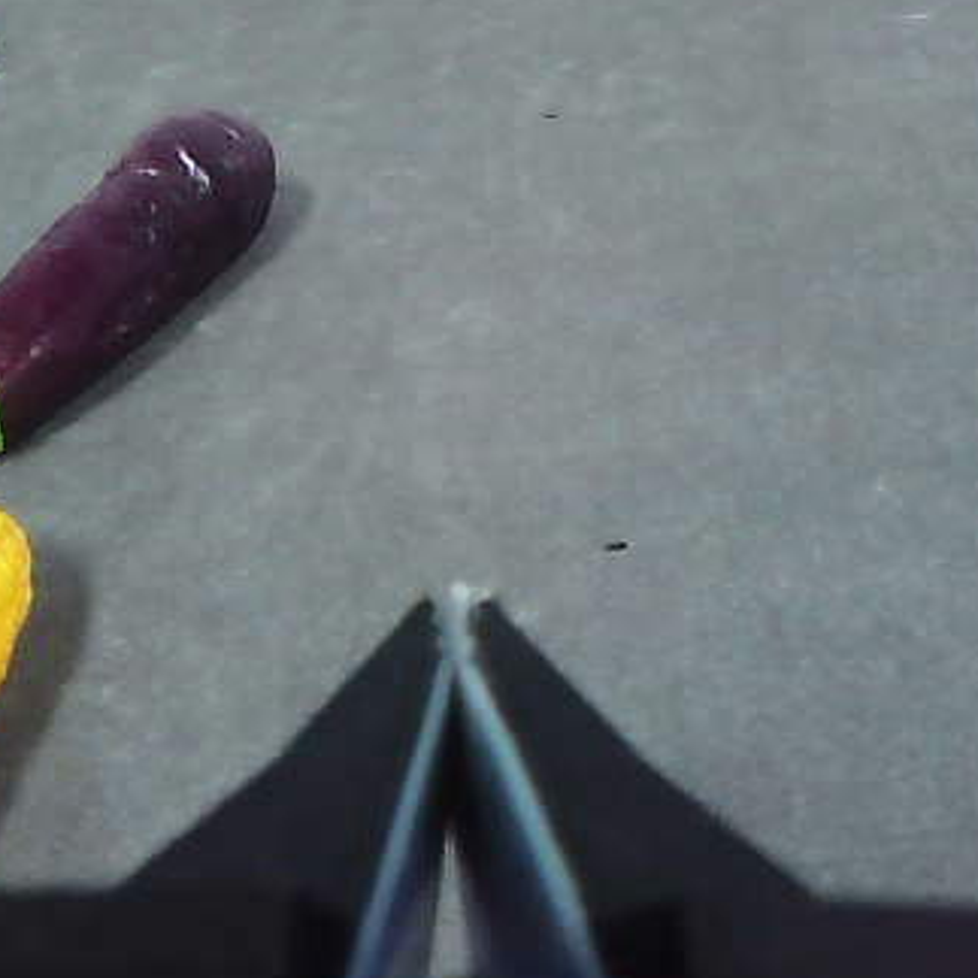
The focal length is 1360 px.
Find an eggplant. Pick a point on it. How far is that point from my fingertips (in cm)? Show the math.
Where the fingertips would meet: at (465, 629), depth ≈ 13.4 cm
Eggplant: at (177, 210), depth ≈ 38.8 cm
Ahead = object depth - fingertip depth = 38.8 - 13.4 = 25.4 cm
Right of the fingertips ≈ -8.2 cm
Down from the fingertips ≈ -7.0 cm
Total distance = √(ahead² + right² + down²) = √(25.4² + (-8.2)² + (-7.0)²) = 27.6 cm
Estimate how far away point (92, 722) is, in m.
0.275
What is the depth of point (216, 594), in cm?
30.5
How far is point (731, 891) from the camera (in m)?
0.079
